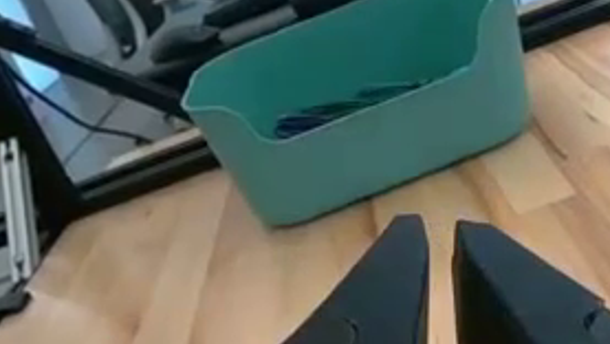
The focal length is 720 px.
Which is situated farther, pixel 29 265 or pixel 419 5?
pixel 29 265

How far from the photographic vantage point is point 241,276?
539 mm

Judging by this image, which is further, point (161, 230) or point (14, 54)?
point (14, 54)

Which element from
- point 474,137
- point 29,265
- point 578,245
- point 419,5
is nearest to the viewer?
point 578,245

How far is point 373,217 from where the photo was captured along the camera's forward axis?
53.6cm

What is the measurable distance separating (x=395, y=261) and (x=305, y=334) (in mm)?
23

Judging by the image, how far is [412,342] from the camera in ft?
0.222

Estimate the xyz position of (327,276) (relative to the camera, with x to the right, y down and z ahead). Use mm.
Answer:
(16, 70, 489)

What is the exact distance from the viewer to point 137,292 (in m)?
0.587

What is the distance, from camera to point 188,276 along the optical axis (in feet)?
1.884

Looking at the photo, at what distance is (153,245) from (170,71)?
487 millimetres

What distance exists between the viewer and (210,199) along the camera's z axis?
0.700 metres

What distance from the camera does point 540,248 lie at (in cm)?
41.9

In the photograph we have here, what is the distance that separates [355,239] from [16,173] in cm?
40.8

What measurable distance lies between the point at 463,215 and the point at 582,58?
265mm

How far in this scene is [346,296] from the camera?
79mm

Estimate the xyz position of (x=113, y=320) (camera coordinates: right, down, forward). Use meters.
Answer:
(-0.141, 0.110, 0.558)

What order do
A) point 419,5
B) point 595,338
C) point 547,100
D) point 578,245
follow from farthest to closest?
point 419,5, point 547,100, point 578,245, point 595,338

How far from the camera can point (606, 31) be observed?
685mm

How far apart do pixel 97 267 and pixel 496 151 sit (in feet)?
1.195

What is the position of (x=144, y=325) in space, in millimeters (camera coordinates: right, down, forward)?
(-112, 108, 531)

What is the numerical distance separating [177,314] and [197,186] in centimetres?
23.8

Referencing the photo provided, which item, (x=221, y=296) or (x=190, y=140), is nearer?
(x=221, y=296)
